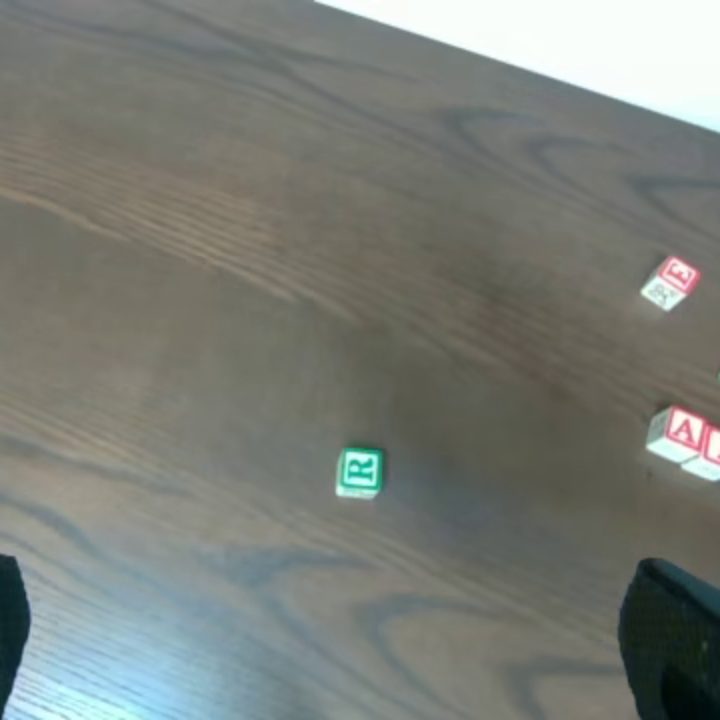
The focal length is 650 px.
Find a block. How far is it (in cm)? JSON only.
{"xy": [671, 283], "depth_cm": 55.4}
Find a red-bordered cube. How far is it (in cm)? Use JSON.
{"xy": [717, 463], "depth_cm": 49.3}
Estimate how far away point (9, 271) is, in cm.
55.1
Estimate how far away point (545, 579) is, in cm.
48.0
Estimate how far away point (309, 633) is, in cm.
45.7
